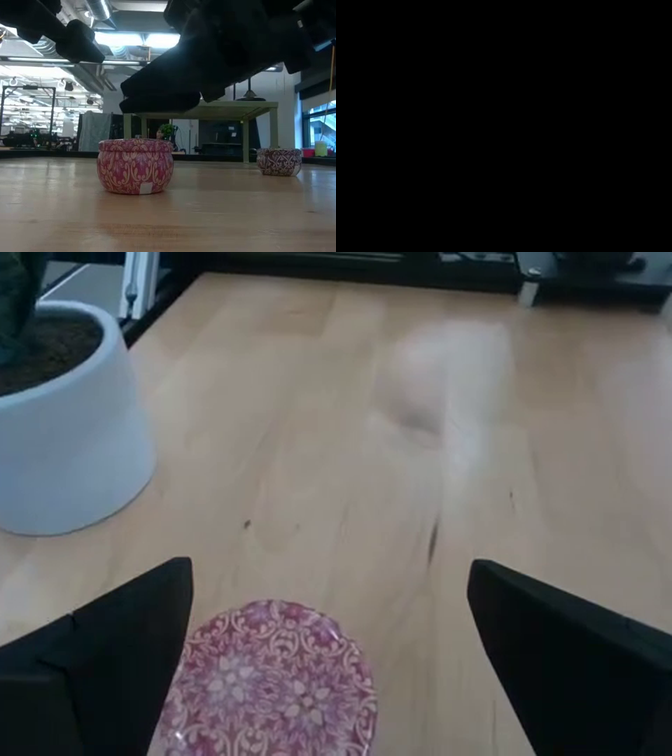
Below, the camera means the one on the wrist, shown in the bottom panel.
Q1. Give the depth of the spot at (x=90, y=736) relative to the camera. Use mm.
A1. Roughly 61 mm

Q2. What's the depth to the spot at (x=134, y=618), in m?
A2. Roughly 0.073 m

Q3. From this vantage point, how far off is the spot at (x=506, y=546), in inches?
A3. Roughly 8.6 in

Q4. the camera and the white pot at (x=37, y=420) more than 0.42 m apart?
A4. Nope

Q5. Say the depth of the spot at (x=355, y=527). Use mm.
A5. Roughly 221 mm

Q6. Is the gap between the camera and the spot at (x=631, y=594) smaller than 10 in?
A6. Yep

